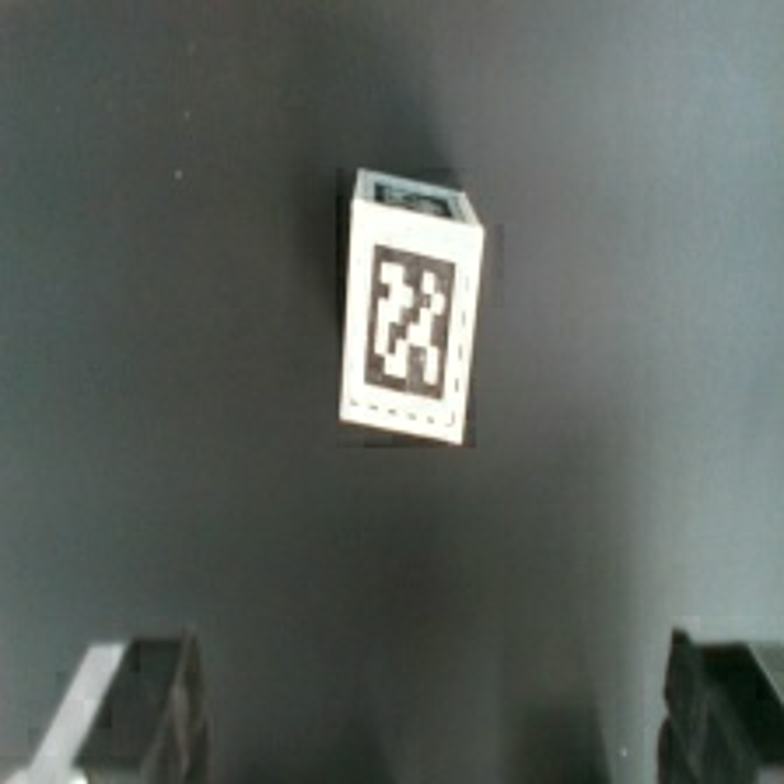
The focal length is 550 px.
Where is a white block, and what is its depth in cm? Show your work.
Pixel: (414, 264)
Edge pixels: (347, 301), (472, 313)
Size in pixels = √((472 − 347)² + (313 − 301)²) = 126 px
True size ≈ 3.0 cm
Distance = focal length × true size ÷ size in pixels = 550 × 3.0 ÷ 126 = 13.1 cm
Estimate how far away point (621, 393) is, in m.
0.17
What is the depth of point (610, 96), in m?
0.15
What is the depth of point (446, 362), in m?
0.13
